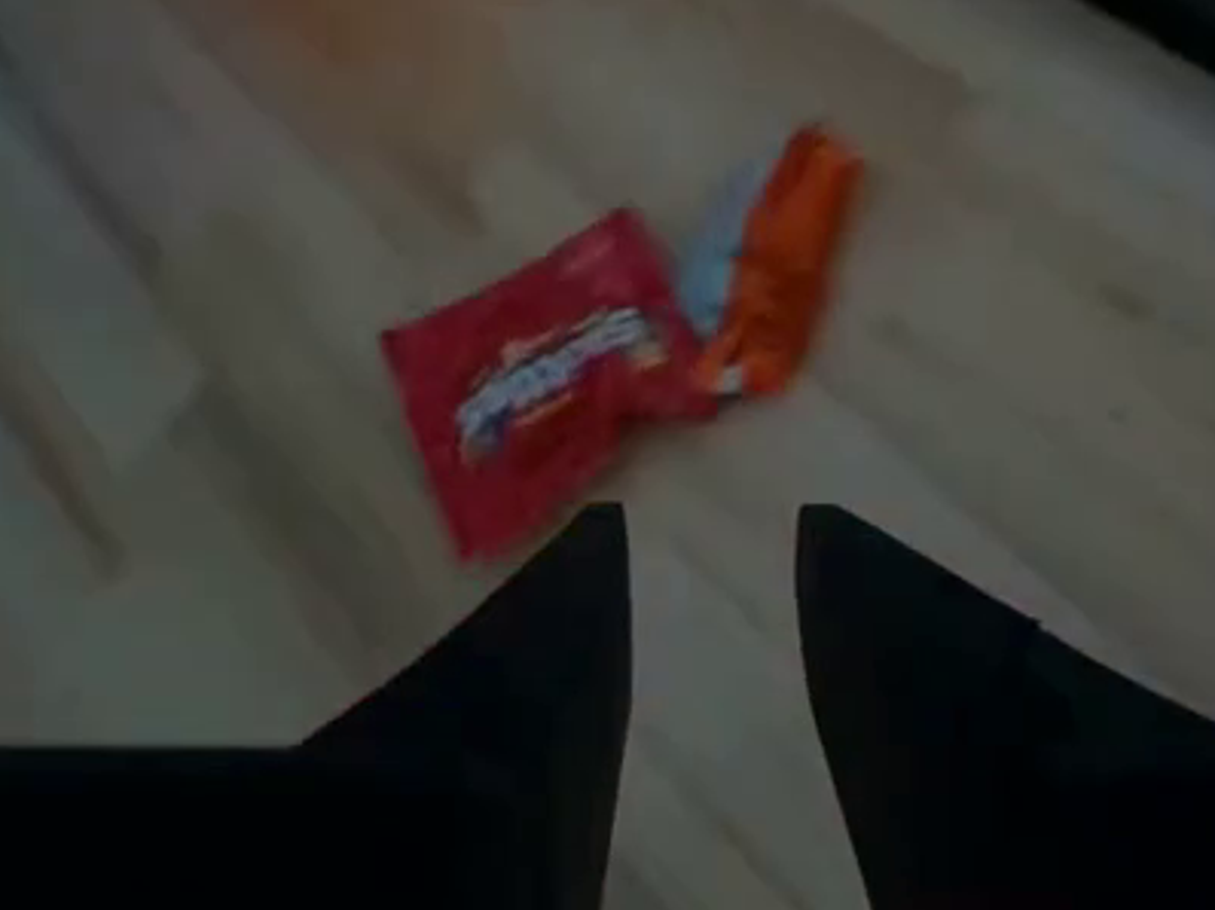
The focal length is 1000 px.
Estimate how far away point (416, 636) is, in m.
0.267
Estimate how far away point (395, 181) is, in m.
0.315
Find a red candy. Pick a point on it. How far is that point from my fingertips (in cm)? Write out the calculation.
Where the fingertips would meet: at (723, 542), depth: about 10.9 cm
Red candy: at (541, 364), depth: about 27.3 cm
Forward = object depth - fingertip depth = 27.3 - 10.9 = 16.4 cm
Right of the fingertips: about -3.4 cm
Down from the fingertips: about -2.1 cm
Total distance = sqrt(forward^2 + right^2 + down^2) = sqrt(16.4^2 + (-3.4)^2 + (-2.1)^2) = 16.9 cm
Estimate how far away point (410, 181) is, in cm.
31.3
